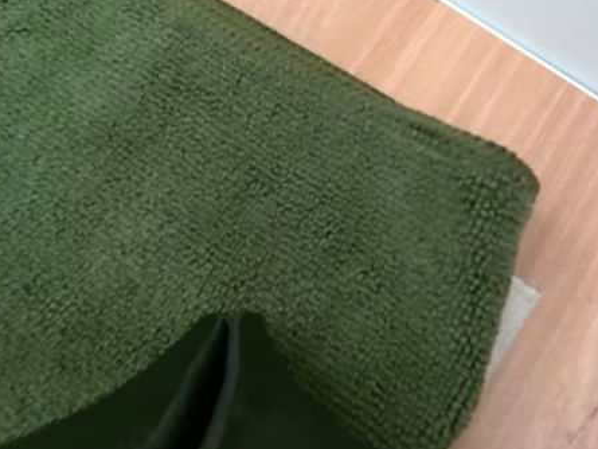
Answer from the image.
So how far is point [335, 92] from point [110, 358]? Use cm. roughly 8cm
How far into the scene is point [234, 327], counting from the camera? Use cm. Roughly 11cm.
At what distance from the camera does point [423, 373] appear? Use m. Around 0.11m.
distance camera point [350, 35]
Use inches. Around 6in.
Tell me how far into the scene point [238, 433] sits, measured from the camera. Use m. Approximately 0.06m.
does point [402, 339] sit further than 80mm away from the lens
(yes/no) Yes.
